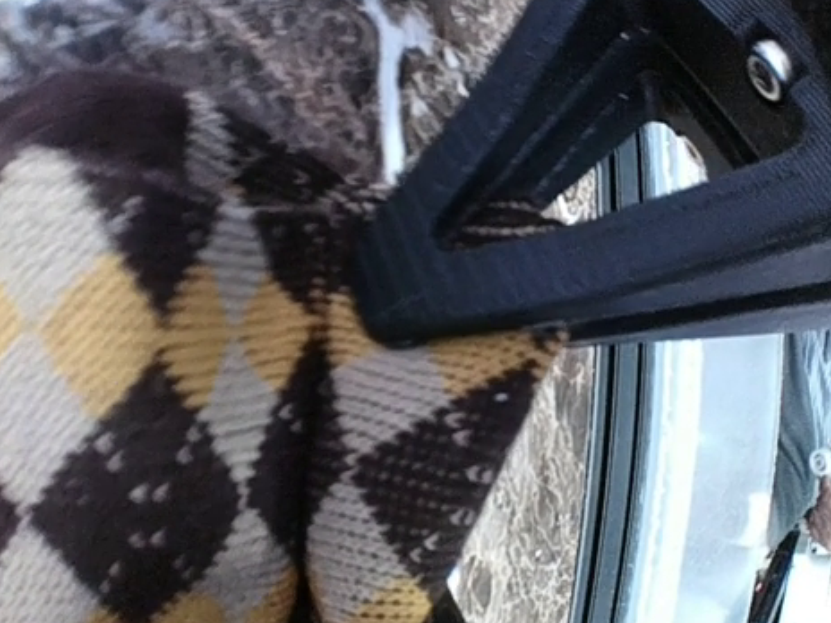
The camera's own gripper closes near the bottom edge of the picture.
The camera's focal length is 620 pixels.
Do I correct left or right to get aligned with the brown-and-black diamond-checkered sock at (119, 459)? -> Left.
